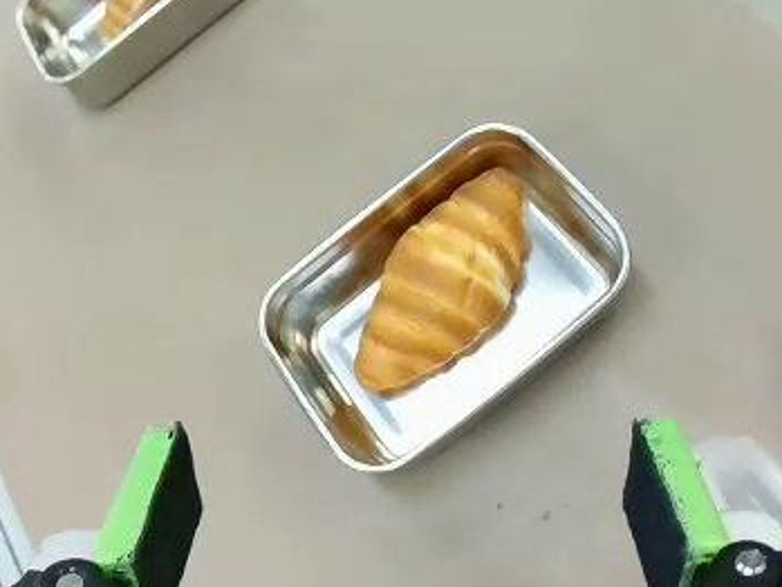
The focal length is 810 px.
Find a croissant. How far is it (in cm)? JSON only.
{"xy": [455, 265], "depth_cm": 43.0}
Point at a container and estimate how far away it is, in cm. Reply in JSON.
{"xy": [317, 305], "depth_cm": 47.5}
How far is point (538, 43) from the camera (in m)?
0.523
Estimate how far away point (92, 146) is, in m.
0.616
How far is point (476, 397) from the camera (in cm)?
43.9
